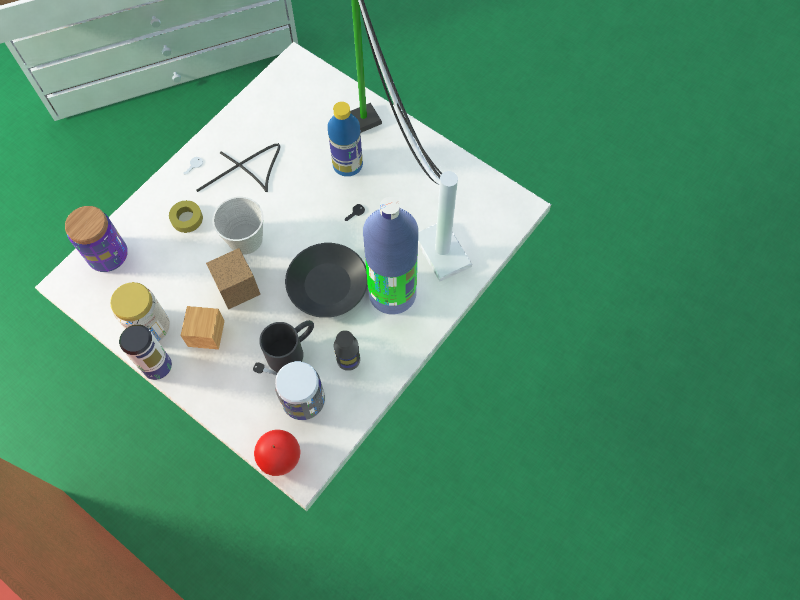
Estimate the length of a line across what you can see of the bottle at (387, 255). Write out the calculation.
Real span ≈ 8.3 cm
Opposite edges: (365, 255), (417, 255)
Span in the image = 417 - 365 = 52 px
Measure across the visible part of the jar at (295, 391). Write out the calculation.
Real span ≈ 7.3 cm
Opposite edges: (278, 398), (321, 383)
Span in the image = √((321 - 278)² + (398 - 383)²) = 46 px
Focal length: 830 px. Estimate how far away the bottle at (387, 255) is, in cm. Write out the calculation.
Distance from the camera = focal length · real span / span in the image = 830 · 8.3 / 52 = 132.5 cm
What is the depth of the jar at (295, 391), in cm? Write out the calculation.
Distance from the camera = focal length · real span / span in the image = 830 · 7.3 / 46 = 131.7 cm
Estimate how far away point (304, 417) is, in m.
1.397
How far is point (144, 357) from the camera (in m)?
1.347
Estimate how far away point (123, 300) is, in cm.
137.8
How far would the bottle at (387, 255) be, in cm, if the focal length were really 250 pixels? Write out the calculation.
Distance from the camera = focal length · real span / span in the image = 250 · 8.3 / 52 = 39.9 cm
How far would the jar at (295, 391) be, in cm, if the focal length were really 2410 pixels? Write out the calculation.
Distance from the camera = focal length · real span / span in the image = 2410 · 7.3 / 46 = 382.5 cm
